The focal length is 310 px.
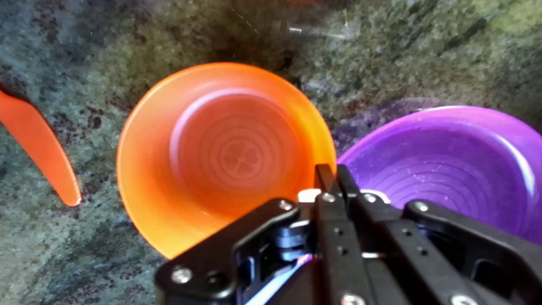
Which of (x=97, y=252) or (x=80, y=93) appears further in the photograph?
(x=97, y=252)

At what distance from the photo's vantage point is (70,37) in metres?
0.186

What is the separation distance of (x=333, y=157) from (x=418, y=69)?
3.65 inches

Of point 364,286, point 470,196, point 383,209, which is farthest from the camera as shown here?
point 470,196

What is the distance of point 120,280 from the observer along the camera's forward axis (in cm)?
23.8

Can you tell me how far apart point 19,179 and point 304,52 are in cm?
20.9

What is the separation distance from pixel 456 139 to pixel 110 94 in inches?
9.05

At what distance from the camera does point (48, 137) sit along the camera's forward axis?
0.659ft

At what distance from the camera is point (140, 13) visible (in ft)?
0.603

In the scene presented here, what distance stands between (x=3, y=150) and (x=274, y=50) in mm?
189

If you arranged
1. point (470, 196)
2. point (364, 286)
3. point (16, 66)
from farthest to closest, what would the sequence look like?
point (470, 196) > point (16, 66) > point (364, 286)

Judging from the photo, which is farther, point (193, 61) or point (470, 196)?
point (470, 196)

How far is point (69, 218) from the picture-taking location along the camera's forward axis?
221 millimetres

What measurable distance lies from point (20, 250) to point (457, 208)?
1.052ft

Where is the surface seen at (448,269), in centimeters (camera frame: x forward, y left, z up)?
(7.9, -4.5, -2.9)

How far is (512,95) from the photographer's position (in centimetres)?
20.7

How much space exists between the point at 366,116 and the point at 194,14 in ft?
0.411

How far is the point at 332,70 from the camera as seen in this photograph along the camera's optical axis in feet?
0.650

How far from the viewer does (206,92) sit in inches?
6.97

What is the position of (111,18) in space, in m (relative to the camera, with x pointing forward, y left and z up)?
(0.184, 0.095, 0.080)

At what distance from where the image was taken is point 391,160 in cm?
21.6

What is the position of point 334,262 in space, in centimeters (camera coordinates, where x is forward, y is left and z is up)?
(8.3, -1.6, -2.9)

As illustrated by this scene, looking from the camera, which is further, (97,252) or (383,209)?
(97,252)
